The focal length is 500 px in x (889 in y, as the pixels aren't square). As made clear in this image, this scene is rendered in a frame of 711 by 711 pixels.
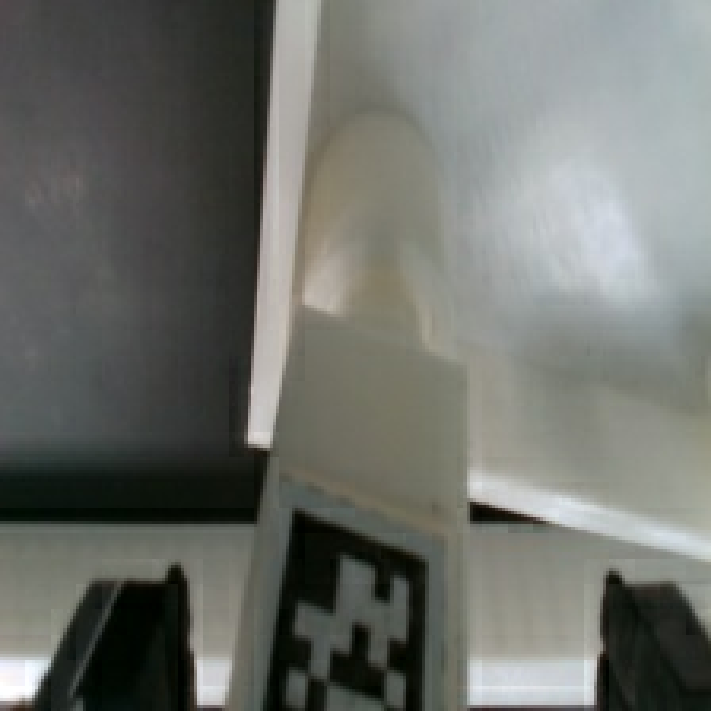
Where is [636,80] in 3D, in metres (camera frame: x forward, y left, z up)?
(0.113, -0.062, 0.034)

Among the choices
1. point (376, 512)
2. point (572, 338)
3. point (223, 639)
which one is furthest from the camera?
point (223, 639)

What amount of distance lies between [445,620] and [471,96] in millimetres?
71

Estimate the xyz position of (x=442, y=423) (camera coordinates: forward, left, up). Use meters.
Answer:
(0.080, -0.013, -0.007)

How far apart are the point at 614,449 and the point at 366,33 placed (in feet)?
0.317

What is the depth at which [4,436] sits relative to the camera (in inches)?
6.62

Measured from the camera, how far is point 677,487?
0.470 feet

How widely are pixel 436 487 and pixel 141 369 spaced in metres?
0.112

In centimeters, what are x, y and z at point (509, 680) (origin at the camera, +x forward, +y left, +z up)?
(17.6, -5.2, -6.5)

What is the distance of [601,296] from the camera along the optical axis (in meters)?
0.139

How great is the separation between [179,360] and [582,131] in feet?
0.384

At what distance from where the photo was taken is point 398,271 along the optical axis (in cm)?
10.1

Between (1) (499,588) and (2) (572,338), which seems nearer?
(2) (572,338)

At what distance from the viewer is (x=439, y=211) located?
0.117m

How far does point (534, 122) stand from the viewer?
0.117m

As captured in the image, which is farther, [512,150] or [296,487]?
[512,150]

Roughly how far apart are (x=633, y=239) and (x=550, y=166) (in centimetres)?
2.8

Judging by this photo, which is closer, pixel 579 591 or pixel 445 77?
pixel 445 77

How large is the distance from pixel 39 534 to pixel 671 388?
218 mm

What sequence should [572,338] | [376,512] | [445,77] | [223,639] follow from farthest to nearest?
[223,639] → [572,338] → [445,77] → [376,512]

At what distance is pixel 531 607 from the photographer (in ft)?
0.580

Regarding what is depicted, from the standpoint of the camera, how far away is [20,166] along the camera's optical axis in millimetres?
125

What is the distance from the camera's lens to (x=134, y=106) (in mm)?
118
